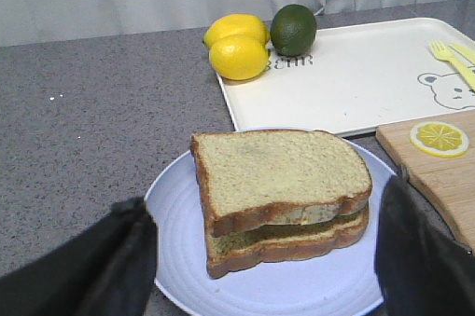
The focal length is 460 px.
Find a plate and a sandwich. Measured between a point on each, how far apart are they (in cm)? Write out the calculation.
Plate: pixel (309, 297), depth ≈ 33.8 cm
Sandwich: pixel (285, 192), depth ≈ 34.6 cm
Gap in the image plane ≈ 7.8 cm
Depth gap = 34.6 - 33.8 = 0.8 cm
Total distance = √(gap in the image plane² + depth gap²) = √(7.8² + 0.8²) = 7.8 cm
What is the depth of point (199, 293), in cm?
33.5
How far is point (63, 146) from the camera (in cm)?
50.1
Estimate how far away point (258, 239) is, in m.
0.35
